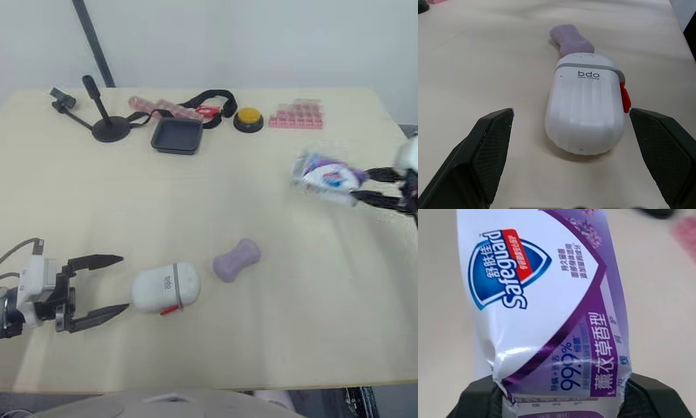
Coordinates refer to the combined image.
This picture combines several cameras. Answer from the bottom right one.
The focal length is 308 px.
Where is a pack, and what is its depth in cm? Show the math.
Pixel: (541, 282)
Opposite edges: (473, 314), (620, 282)
Span in pixels = sqrt((620 - 473)^2 + (314 - 282)^2) = 150 px
Actual span: about 4.7 cm
Distance from the camera = focal length * actual span / span in pixels = 308 * 4.7 / 150 = 9.7 cm
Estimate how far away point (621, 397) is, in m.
0.087
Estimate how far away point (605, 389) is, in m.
0.085
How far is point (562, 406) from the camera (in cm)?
8.8
